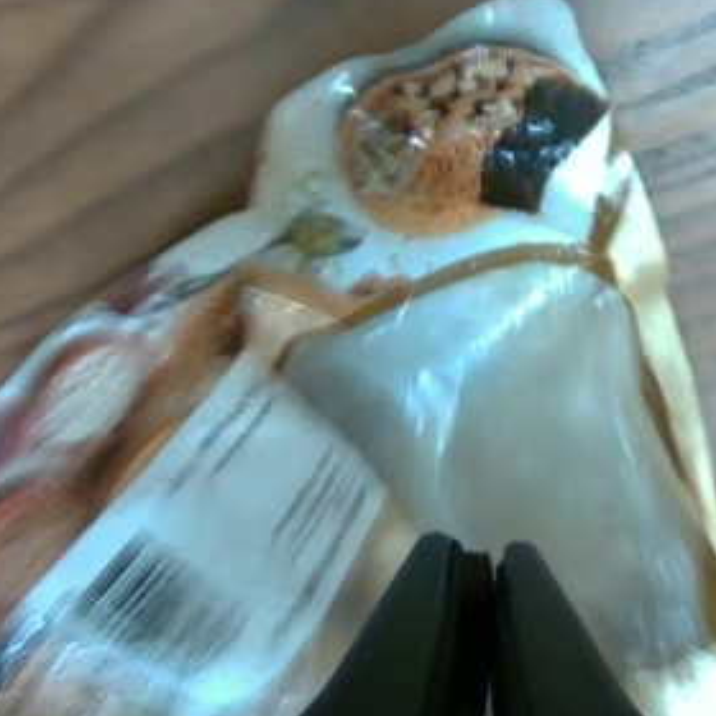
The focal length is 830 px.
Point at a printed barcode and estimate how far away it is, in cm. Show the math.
Pixel: (149, 604)
Edge pixels: (128, 653), (193, 574)
Size in the image = sqrt((193 - 128)^2 + (653 - 574)^2) = 102 px
Physical size: about 1.6 cm
Depth = focal length * physical size / size in the image = 830 * 1.6 / 102 = 13.0 cm
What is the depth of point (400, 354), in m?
0.144
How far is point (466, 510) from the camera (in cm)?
15.6
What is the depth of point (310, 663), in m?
0.142
